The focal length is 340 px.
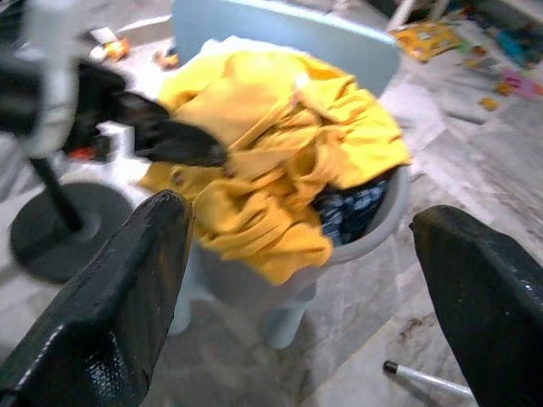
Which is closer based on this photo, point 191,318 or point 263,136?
point 263,136

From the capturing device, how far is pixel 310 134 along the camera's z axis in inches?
13.15

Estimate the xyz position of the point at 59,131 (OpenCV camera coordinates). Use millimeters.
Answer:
(-123, -41, 201)

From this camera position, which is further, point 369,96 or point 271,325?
point 271,325

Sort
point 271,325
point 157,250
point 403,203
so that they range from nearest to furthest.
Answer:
point 157,250, point 403,203, point 271,325

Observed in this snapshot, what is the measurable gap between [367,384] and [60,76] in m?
0.94

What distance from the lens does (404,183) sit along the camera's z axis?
0.44 metres

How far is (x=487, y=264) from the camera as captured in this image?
0.07m

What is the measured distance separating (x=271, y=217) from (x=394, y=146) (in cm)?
24.0

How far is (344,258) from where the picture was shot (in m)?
0.37

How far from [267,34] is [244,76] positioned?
0.790 ft

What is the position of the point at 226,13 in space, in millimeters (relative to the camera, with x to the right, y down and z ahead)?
(-66, -285, 518)

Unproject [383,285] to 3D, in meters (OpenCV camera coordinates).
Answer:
(0.338, 0.251, 1.041)

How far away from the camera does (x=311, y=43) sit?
0.54 metres

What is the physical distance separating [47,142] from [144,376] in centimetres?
17.9

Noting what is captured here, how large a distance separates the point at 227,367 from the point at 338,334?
305mm

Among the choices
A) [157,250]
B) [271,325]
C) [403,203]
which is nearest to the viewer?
[157,250]

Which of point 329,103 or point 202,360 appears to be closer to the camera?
point 329,103

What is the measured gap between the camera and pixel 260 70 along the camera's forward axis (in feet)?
1.13

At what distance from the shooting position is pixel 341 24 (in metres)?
0.53

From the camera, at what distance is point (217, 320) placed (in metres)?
0.89

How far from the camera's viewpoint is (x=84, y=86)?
0.21 meters

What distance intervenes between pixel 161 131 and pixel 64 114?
90 millimetres
